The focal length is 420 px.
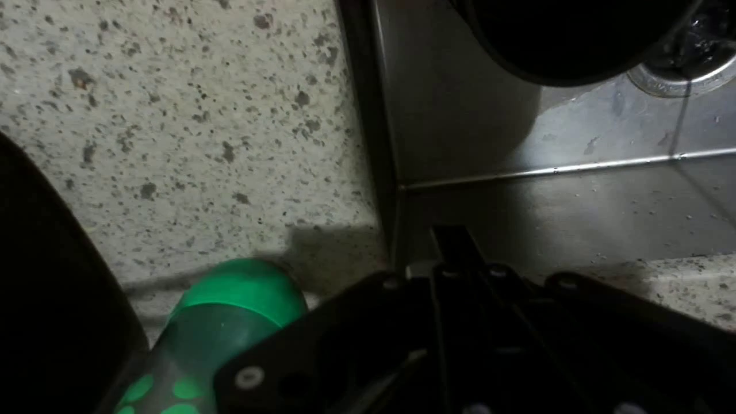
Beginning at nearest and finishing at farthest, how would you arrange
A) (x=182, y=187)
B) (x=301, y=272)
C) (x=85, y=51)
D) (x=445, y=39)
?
1. (x=85, y=51)
2. (x=182, y=187)
3. (x=301, y=272)
4. (x=445, y=39)

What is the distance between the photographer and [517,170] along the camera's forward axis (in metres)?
0.41

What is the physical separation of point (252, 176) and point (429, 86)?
7.66 inches

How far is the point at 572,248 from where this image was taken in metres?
0.33

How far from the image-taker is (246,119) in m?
0.24

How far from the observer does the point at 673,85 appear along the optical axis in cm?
36.8

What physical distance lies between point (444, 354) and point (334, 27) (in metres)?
0.17

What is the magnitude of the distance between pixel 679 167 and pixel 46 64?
0.49 m

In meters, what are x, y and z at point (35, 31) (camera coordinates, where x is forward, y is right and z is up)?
(0.218, -0.173, 0.091)

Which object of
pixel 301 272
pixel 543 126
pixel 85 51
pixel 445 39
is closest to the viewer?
pixel 85 51

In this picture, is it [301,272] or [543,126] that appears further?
[543,126]

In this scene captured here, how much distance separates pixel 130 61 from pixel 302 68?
0.301ft

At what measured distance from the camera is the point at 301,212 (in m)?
0.27

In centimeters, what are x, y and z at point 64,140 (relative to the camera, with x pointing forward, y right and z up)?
(25.3, -18.4, 4.1)

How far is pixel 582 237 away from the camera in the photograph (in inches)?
13.24

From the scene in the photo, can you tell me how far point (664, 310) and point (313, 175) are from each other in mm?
190

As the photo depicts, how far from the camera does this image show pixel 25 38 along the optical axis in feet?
0.72

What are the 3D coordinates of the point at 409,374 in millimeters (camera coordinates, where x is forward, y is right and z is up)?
(89, 8, -35)

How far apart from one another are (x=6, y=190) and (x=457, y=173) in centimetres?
34.4

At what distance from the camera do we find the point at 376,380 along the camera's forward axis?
0.379 ft

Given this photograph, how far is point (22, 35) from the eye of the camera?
220mm

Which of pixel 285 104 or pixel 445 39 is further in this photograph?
pixel 445 39

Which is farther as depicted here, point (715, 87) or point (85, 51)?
point (715, 87)
